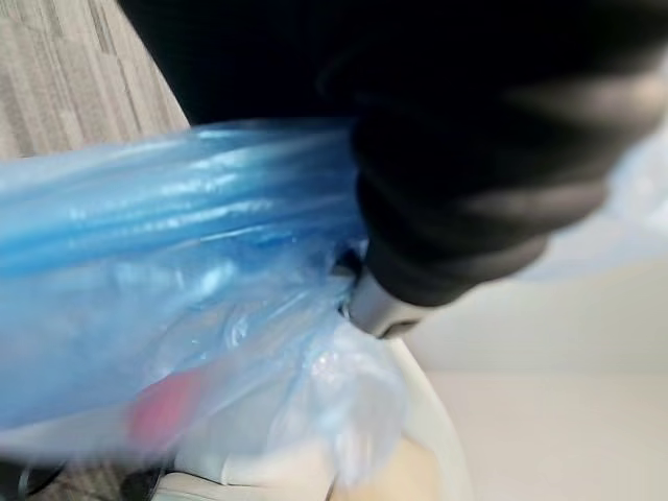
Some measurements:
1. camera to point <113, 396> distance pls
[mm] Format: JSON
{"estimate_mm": 143}
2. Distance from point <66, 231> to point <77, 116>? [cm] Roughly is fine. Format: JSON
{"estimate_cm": 81}
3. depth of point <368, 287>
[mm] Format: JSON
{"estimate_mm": 106}
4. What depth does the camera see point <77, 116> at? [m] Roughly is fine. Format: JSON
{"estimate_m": 0.67}
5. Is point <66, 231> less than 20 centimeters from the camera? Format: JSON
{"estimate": true}
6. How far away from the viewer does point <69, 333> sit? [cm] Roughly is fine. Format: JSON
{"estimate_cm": 12}
